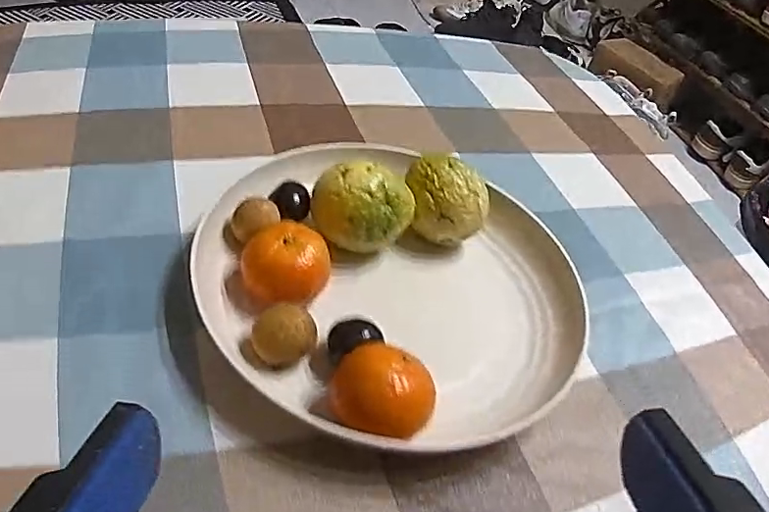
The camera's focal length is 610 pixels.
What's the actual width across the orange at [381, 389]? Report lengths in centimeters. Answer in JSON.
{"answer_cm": 4.7}
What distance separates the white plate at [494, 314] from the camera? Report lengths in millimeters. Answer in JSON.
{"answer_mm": 361}
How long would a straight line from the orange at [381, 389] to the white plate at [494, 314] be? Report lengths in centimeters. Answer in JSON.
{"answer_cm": 12.4}
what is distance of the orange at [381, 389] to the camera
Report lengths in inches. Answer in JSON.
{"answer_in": 10.2}
